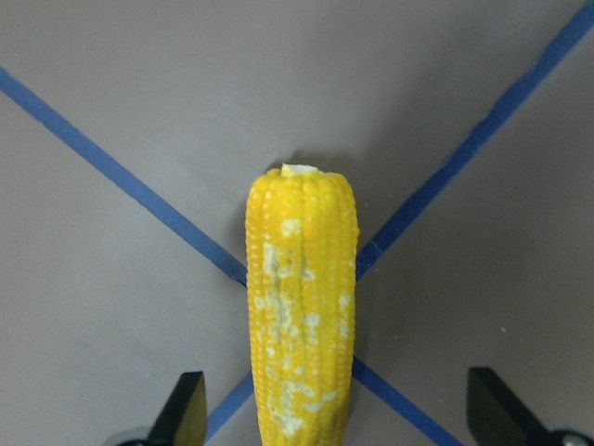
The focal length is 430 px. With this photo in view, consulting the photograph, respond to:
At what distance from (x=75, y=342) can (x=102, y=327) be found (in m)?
0.019

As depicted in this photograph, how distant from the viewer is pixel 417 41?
20.5cm

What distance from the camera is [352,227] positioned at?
19.0 cm

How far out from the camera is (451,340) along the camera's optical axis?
0.773 ft

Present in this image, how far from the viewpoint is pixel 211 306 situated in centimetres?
23.7

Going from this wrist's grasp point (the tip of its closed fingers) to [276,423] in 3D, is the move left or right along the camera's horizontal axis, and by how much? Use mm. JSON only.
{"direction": "left", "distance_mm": 24}

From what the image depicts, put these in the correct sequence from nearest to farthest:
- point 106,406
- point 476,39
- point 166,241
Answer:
1. point 476,39
2. point 166,241
3. point 106,406

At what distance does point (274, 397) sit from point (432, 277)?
0.102m

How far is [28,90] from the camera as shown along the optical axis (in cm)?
21.3

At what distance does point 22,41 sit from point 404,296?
0.231 m

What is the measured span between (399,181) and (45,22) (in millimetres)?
190

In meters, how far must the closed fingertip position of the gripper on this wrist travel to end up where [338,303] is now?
0.039

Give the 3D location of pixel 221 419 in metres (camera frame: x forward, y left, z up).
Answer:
(0.251, 0.046, -0.114)

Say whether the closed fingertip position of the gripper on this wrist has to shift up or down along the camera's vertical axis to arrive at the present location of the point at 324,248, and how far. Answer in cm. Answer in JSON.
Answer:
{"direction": "up", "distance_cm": 4.7}

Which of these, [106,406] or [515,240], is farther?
[106,406]

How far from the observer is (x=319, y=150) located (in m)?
0.218

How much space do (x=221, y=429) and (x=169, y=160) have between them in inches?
6.25

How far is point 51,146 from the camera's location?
220 millimetres

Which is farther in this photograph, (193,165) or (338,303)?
(193,165)

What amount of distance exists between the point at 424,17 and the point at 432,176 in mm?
75

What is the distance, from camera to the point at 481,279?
22.8cm

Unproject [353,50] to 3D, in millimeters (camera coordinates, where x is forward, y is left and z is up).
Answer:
(207, -26, 84)

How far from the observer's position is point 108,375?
9.77 inches

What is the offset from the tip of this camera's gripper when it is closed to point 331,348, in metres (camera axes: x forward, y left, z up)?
(0.033, -0.002, 0.002)

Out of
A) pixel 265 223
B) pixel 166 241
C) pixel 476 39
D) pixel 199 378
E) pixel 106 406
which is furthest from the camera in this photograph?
pixel 106 406

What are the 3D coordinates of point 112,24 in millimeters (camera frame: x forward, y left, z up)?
(206, 90, 96)

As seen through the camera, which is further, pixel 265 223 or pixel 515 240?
pixel 515 240
